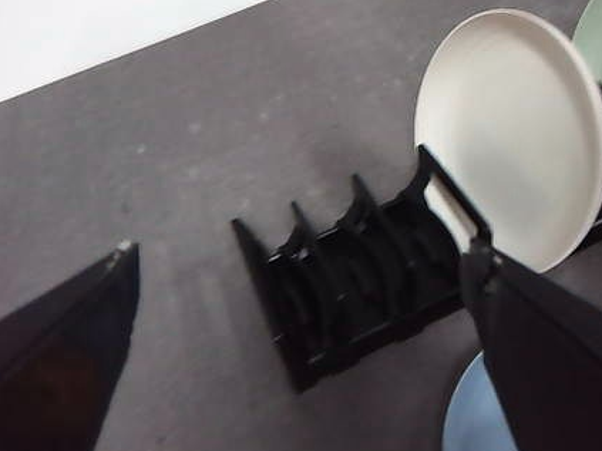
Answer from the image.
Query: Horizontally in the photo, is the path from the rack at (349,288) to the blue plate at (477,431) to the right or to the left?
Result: right
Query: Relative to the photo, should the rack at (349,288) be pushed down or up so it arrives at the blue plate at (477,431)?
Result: down
